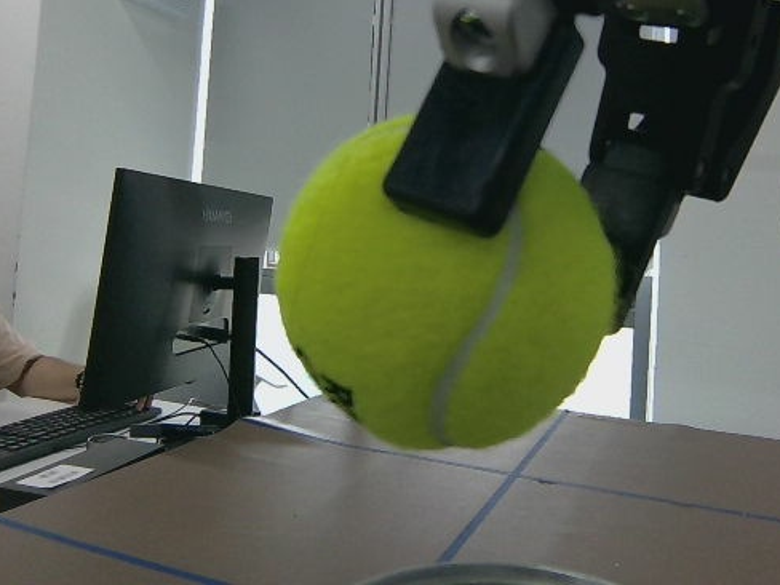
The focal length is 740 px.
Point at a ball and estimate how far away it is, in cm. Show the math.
Position in the image: (448, 336)
Opposite edges: (280, 251), (609, 331)
Span in the image = sqrt((609 - 280)^2 + (331 - 251)^2) = 339 px
True span: about 6.6 cm
Depth = focal length * true span / span in the image = 740 * 6.6 / 339 = 14.4 cm
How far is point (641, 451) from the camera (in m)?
1.039
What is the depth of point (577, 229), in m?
0.140
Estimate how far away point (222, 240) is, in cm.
125.0
